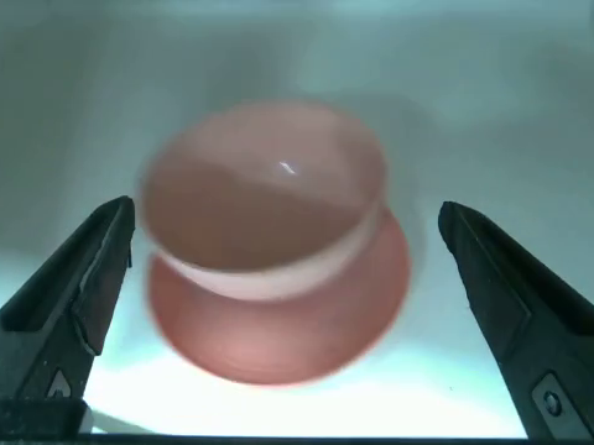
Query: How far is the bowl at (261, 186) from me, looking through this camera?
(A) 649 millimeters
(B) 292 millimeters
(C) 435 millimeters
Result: (B)
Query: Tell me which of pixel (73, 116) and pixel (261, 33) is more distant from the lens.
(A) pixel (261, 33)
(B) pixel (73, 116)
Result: (A)
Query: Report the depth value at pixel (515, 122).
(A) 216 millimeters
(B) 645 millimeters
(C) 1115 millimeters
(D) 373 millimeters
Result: (D)
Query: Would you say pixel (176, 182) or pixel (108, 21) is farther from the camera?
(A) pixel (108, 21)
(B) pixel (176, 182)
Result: (A)
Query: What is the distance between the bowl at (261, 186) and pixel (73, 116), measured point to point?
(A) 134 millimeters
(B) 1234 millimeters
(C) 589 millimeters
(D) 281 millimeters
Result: (D)
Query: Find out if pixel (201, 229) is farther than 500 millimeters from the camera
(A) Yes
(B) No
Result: (B)
